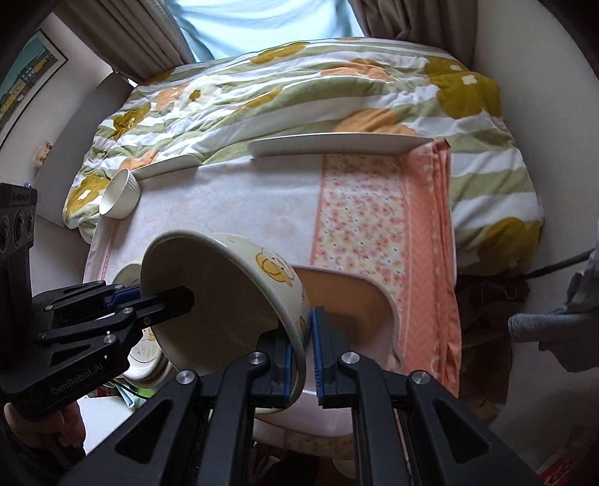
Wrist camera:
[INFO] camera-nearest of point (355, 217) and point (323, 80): Point (355, 217).
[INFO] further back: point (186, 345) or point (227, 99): Point (227, 99).
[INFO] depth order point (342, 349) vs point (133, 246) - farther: Point (133, 246).
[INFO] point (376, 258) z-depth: 24.5 cm.
